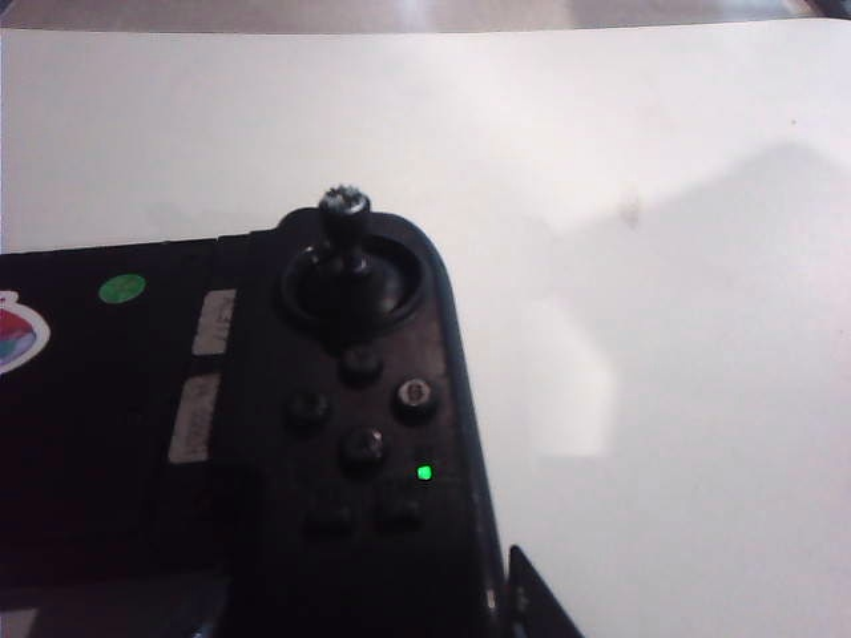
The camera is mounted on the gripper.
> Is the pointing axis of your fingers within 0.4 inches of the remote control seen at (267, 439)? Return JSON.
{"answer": false}
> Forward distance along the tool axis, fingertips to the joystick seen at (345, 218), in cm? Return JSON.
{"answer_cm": 3.7}
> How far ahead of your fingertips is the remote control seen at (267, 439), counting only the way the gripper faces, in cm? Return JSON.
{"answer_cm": 0.9}
